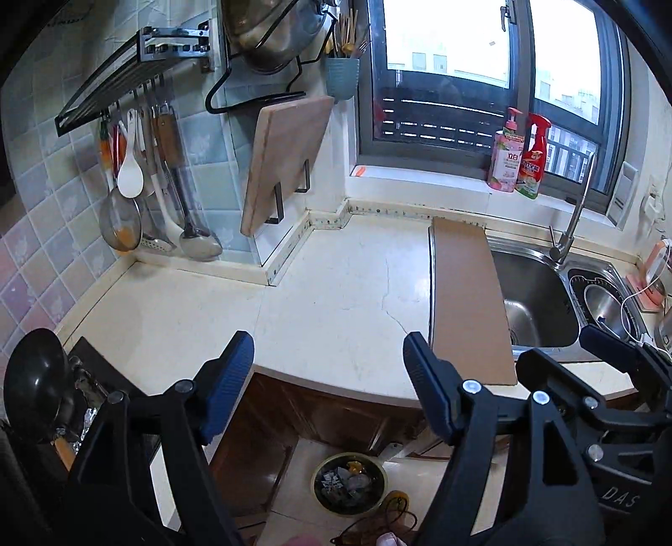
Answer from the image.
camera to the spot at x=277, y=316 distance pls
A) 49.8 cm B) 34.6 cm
A)
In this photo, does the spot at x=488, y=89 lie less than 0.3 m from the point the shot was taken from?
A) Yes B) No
B)
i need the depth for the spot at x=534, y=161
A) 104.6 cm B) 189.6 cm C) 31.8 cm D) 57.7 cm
D)
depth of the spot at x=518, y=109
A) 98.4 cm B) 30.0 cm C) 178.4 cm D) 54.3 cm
D)
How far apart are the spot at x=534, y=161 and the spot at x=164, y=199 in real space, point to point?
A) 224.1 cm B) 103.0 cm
B)
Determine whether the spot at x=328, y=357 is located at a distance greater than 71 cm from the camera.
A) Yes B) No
B)
